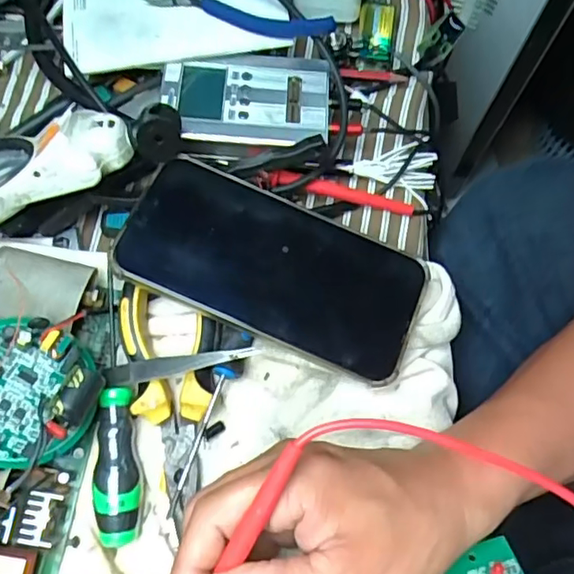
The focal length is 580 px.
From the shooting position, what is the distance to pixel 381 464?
0.26 metres

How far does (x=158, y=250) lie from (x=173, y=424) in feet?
0.31

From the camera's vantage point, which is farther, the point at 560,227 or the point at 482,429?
the point at 560,227

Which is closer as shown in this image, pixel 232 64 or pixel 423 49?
pixel 232 64

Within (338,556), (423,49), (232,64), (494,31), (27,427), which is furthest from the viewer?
(494,31)

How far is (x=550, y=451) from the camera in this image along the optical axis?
0.948ft

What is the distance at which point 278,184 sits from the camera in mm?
355

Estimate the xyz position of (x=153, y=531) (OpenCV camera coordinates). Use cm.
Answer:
(-7.0, 12.8, 30.5)

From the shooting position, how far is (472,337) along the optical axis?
387 mm

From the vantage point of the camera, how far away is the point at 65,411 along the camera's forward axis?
10.86 inches

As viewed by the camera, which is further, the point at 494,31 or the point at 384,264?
the point at 494,31

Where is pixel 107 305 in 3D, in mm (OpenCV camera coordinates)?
(-99, 10, 322)

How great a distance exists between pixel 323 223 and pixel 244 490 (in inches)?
6.09

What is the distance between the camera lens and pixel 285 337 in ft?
1.00

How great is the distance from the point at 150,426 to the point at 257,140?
175mm

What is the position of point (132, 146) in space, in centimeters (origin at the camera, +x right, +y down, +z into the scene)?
(-8.4, -7.7, 31.7)

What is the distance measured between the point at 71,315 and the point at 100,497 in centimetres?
9.3

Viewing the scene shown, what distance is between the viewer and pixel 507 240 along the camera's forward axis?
385mm

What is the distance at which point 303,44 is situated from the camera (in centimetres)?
36.4

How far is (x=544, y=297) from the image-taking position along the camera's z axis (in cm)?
38.2

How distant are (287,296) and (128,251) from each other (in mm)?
88

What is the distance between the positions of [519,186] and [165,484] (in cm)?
29.7

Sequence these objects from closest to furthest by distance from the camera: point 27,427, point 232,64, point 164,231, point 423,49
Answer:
point 27,427, point 164,231, point 232,64, point 423,49
